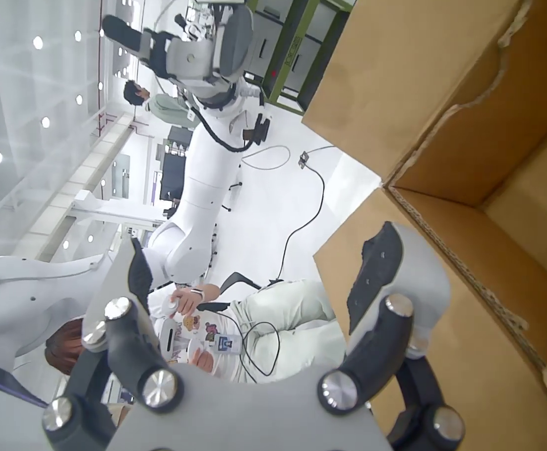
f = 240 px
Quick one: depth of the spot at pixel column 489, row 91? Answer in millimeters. around 191 mm
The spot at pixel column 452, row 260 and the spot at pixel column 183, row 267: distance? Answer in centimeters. around 44.0 cm
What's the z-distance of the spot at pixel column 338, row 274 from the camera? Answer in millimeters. around 273 mm
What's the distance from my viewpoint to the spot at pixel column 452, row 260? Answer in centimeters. around 18.7 cm
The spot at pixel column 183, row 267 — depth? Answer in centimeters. around 47.3 cm
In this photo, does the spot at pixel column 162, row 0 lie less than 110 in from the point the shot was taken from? no
